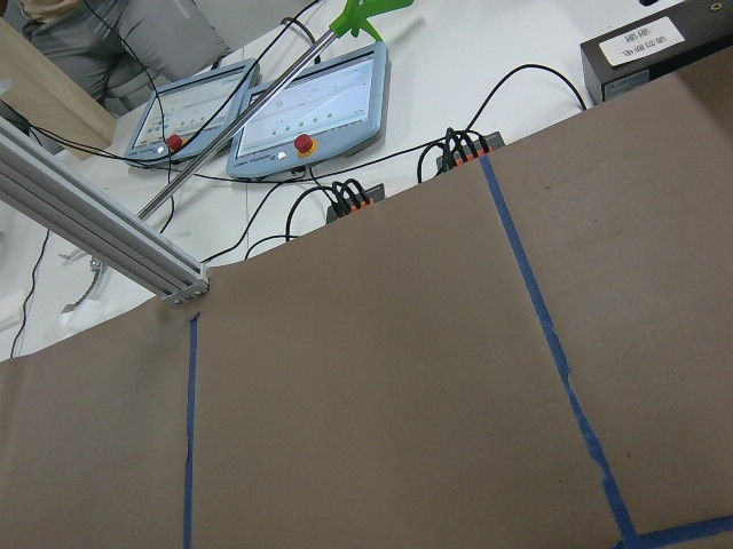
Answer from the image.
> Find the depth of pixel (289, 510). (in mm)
497 millimetres.
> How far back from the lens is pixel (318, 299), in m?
0.604 metres.
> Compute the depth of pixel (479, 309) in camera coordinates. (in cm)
51.2 centimetres.
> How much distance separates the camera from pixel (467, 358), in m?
0.492 metres.
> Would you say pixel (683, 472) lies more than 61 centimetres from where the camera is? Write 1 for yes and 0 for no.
0
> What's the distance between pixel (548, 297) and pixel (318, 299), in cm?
25.0 centimetres.
